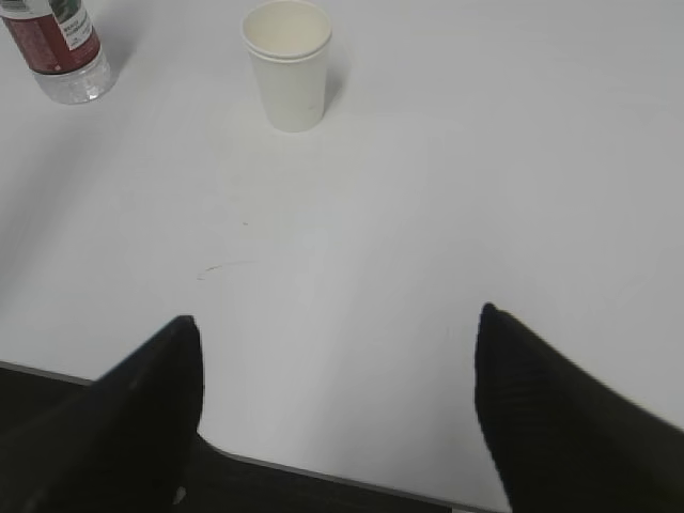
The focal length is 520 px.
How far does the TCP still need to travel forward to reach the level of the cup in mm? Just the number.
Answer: 371
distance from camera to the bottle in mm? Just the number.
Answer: 430
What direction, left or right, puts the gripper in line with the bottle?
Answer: left
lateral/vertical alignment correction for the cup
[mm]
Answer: 37 to the left; 47 up
